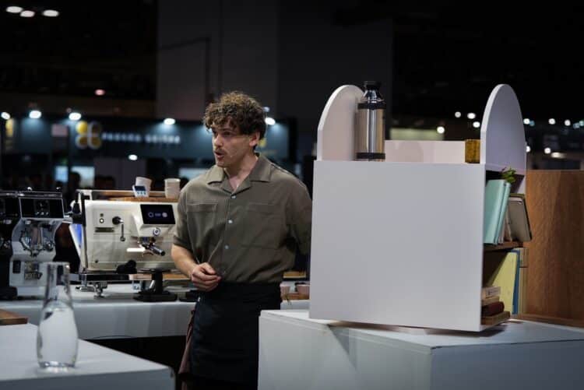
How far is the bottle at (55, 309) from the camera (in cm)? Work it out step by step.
Endpoints: (57, 261), (57, 369)
True size ≈ 28.3 cm
Size in pixels = 369 - 261 = 108 px
Focal length ≈ 1130 px
Depth = focal length · true size / size in pixels = 1130 · 28.3 / 108 = 296.1 cm
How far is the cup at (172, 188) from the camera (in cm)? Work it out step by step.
Endpoints: (172, 178), (172, 198)
True size ≈ 9.7 cm
Size in pixels = 198 - 178 = 20 px
Depth = focal length · true size / size in pixels = 1130 · 9.7 / 20 = 548.0 cm
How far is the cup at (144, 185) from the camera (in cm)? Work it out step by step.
Endpoints: (142, 176), (142, 196)
True size ≈ 9.2 cm
Size in pixels = 196 - 176 = 20 px
Depth = focal length · true size / size in pixels = 1130 · 9.2 / 20 = 519.8 cm
